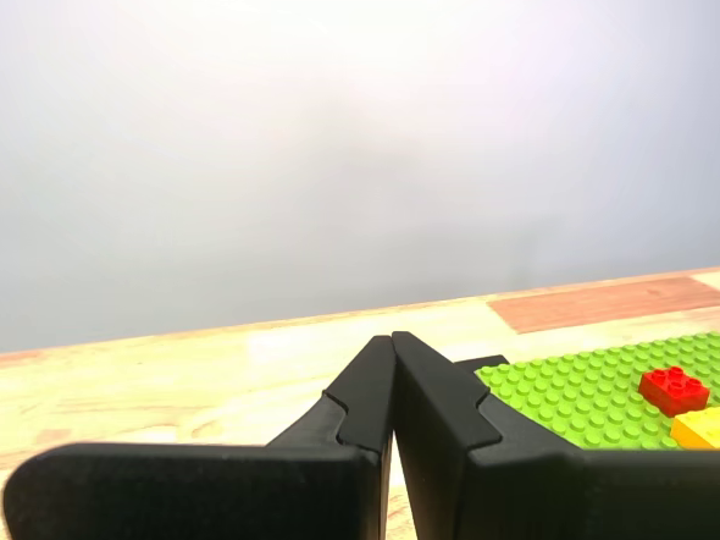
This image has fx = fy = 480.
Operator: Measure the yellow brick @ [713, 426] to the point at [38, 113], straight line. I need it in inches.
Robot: 40.0
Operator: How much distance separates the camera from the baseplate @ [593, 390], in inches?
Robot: 15.7
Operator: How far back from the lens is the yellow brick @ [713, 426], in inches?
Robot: 12.7
